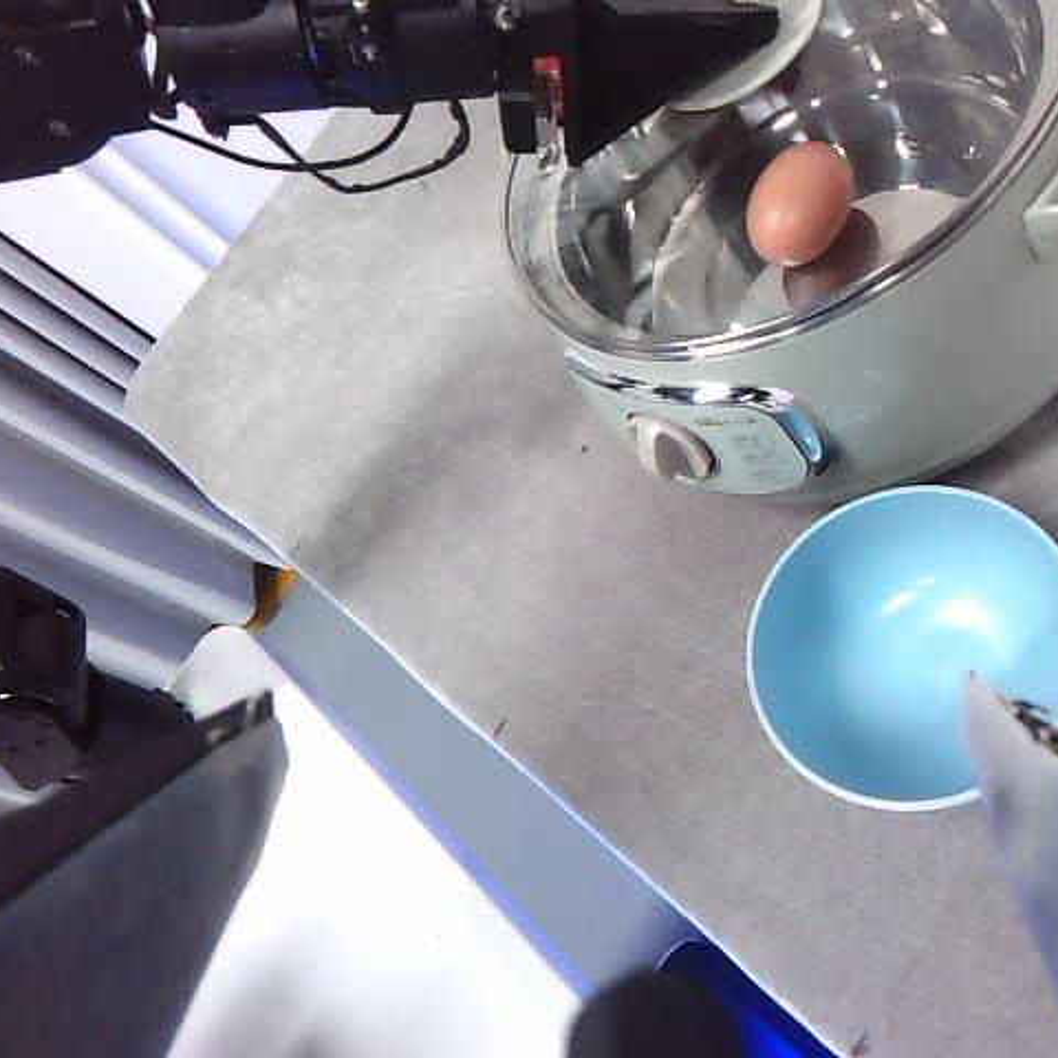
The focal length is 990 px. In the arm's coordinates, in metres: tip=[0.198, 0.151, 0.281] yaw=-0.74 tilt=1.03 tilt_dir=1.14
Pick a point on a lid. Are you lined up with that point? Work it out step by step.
Lid: at (933, 93)
Spot straight below the gripper: (980, 1005)
Offset right in the image ≈ 0.057 m, ignoring height (the point only appears left of the landing spot because of the viewpoint)
Offset up in the image ≈ 0.357 m
Image right, in the arm's axes = (cos(yaw), sin(yaw)) = (cos(-0.74), sin(-0.74)) = (0.738, -0.674)
Image up, in the arm's axes = (-sin(yaw), cos(yaw)) = (0.674, 0.738)
Move = offset right × image right + offset up × image up = 0.057 × (0.738, -0.674) + 0.357 × (0.674, 0.738) = (0.283, 0.225) m
Goal = tip + move = (0.198, 0.151) + (0.283, 0.225) = (0.481, 0.376) m
Distance to move = √(0.283² + 0.225²) = 0.362 m
Lined up (within 0.02 m)? 0.362 ≥ 0.02, so no
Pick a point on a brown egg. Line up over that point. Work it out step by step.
Brown egg: at (801, 197)
Spot straight below the gripper: (980, 1005)
Offset right in the image ≈ -0.004 m
Offset up in the image ≈ 0.301 m
Image right, in the arm's axes = (cos(yaw), sin(yaw)) = (cos(-0.74), sin(-0.74)) = (0.738, -0.674)
Image up, in the arm's axes = (-sin(yaw), cos(yaw)) = (0.674, 0.738)
Move = offset right × image right + offset up × image up = -0.004 × (0.738, -0.674) + 0.301 × (0.674, 0.738) = (0.200, 0.225) m
Goal = tip + move = (0.198, 0.151) + (0.200, 0.225) = (0.398, 0.376) m
Distance to move = √(0.200² + 0.225²) = 0.301 m
Lined up already (within 0.02 m)? 0.301 ≥ 0.02, so no
